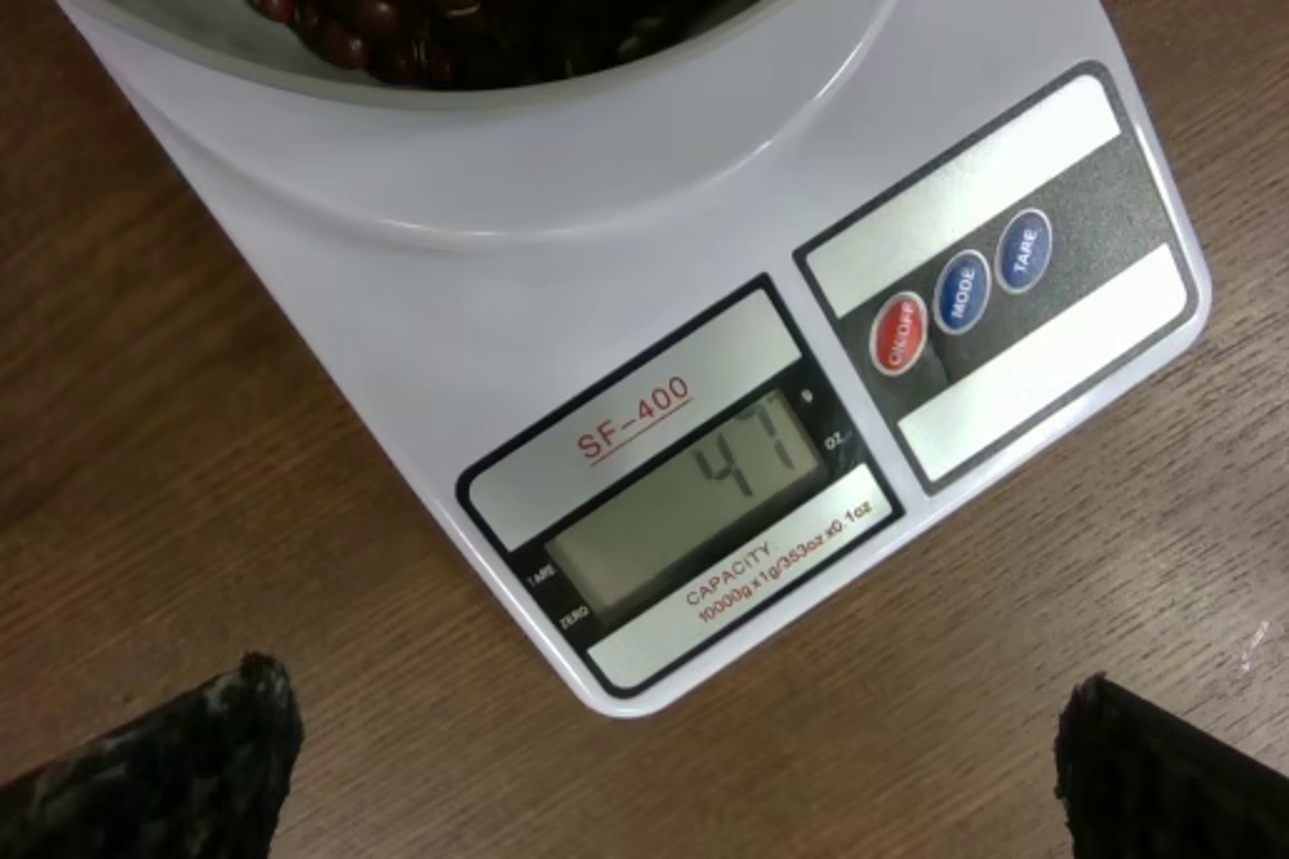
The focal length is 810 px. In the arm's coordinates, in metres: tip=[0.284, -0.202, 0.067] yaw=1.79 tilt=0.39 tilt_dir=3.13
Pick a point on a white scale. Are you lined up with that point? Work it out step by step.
White scale: pixel (710, 293)
Where the gripper would land: (659, 584)
Offset right in the image: about 0.008 m
Offset up in the image: about 0.055 m
Image right, in the arm's axes = (cos(yaw), sin(yaw)) = (cos(1.79), sin(1.79)) = (-0.217, 0.976)
Image up, in the arm's axes = (-sin(yaw), cos(yaw)) = (-0.976, -0.217)
Move = offset right * image right + offset up * image up = 0.008 * (-0.217, 0.976) + 0.055 * (-0.976, -0.217) = (-0.055, -0.004) m
Goal = tip + move = (0.284, -0.202) + (-0.055, -0.004) = (0.229, -0.206) m
Distance to move = sqrt((-0.055)^2 + (-0.004)^2) = 0.055 m
Lined up (within 0.02 m)? 0.055 >= 0.02, so no
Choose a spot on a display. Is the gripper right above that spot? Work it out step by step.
Display: pixel (745, 465)
Where the gripper would land: (659, 584)
Offset right in the image: about 0.015 m
Offset up in the image: about 0.023 m
Image right, in the arm's axes = (cos(yaw), sin(yaw)) = (cos(1.79), sin(1.79)) = (-0.217, 0.976)
Image up, in the arm's axes = (-sin(yaw), cos(yaw)) = (-0.976, -0.217)
Move = offset right * image right + offset up * image up = 0.015 * (-0.217, 0.976) + 0.023 * (-0.976, -0.217) = (-0.026, 0.010) m
Goal = tip + move = (0.284, -0.202) + (-0.026, 0.010) = (0.258, -0.192) m
Distance to move = sqrt((-0.026)^2 + 0.010^2) = 0.028 m
Lined up (within 0.02 m)? 0.028 >= 0.02, so no
